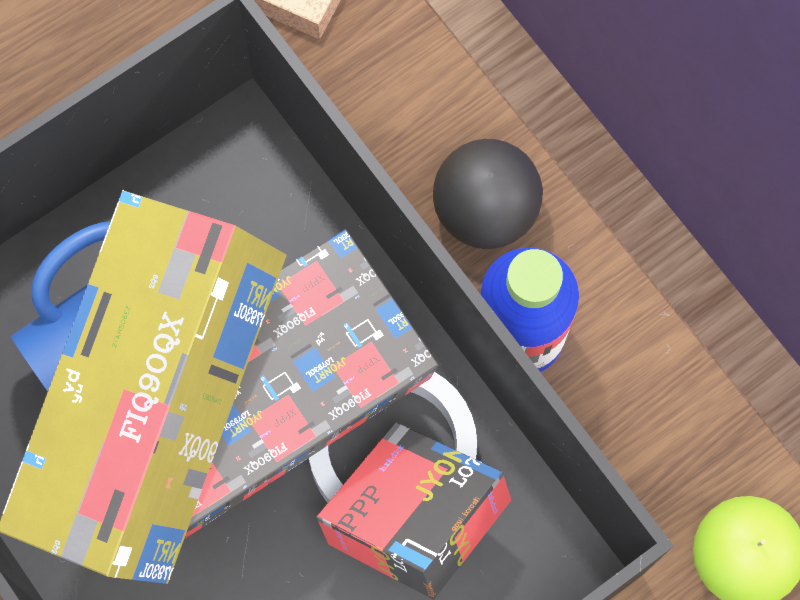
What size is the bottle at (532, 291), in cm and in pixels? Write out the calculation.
Real size ≈ 5.8 cm
Edge pixels: (504, 254), (566, 335)
Size in pixels = √((566 − 504)² + (335 − 254)²) = 102 px
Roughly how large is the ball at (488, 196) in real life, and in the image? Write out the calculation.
Real size ≈ 6.5 cm
Edge pixels: (488, 139), (488, 248)
Size in pixels = 248 − 139 = 109 px
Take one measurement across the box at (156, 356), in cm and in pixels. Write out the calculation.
Real size ≈ 18.7 cm
Edge pixels: (79, 564), (208, 217)
Size in pixels = √((208 − 79)² + (564 − 217)²) = 370 px
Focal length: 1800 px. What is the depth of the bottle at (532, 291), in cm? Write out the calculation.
Depth = focal length × real size ÷ size in pixels = 1800 × 5.8 ÷ 102 = 102.4 cm
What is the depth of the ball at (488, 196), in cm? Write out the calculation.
Depth = focal length × real size ÷ size in pixels = 1800 × 6.5 ÷ 109 = 107.3 cm
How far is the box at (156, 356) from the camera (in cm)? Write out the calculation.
Depth = focal length × real size ÷ size in pixels = 1800 × 18.7 ÷ 370 = 91.0 cm
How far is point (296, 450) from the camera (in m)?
0.983
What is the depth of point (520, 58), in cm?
214.8
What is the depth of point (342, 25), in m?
1.159
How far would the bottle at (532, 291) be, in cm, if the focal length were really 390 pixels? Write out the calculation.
Depth = focal length × real size ÷ size in pixels = 390 × 5.8 ÷ 102 = 22.2 cm
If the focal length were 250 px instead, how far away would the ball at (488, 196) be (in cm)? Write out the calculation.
Depth = focal length × real size ÷ size in pixels = 250 × 6.5 ÷ 109 = 14.9 cm
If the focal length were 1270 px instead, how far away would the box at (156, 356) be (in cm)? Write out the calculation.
Depth = focal length × real size ÷ size in pixels = 1270 × 18.7 ÷ 370 = 64.2 cm
